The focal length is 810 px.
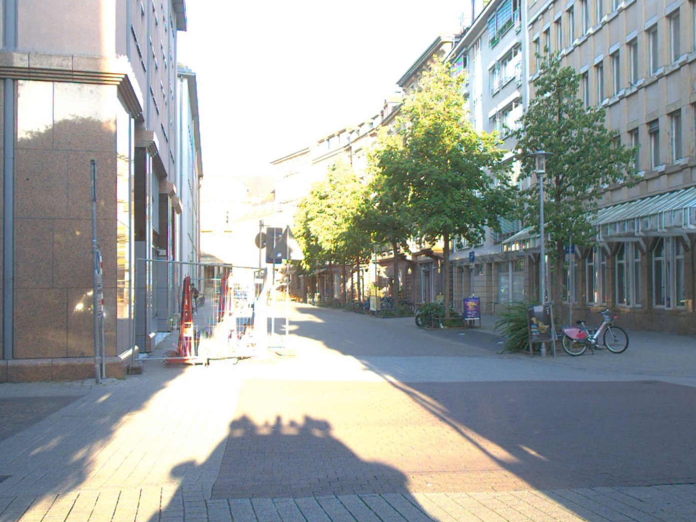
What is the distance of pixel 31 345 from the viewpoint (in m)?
13.9

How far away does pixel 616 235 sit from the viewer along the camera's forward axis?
30.4 meters

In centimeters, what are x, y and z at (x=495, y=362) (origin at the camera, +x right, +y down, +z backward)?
(333, 220, -1843)

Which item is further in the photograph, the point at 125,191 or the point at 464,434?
the point at 125,191

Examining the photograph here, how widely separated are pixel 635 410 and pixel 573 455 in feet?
10.4

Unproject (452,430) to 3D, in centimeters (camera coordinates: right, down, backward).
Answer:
(118, 184, -925)

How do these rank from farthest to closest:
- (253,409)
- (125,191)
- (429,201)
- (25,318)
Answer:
(429,201) > (125,191) > (25,318) > (253,409)

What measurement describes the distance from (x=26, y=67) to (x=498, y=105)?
3536 cm

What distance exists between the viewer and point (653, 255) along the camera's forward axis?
91.1 ft

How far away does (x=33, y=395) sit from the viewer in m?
12.1

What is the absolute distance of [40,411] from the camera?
35.7 feet

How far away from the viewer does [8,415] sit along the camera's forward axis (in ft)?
33.9

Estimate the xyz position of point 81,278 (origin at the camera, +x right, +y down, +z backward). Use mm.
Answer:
(-4696, 290, -14115)

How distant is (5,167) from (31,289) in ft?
6.74

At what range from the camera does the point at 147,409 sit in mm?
10820

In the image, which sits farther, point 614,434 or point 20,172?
point 20,172

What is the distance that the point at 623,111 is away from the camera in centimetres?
2967

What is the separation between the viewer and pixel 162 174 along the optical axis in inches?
1207

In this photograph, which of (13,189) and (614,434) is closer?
(614,434)

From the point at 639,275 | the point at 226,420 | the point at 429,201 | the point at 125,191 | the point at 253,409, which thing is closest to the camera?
the point at 226,420

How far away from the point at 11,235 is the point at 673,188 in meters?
20.1

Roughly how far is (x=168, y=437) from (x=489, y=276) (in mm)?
40707

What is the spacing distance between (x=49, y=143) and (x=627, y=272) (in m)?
22.0
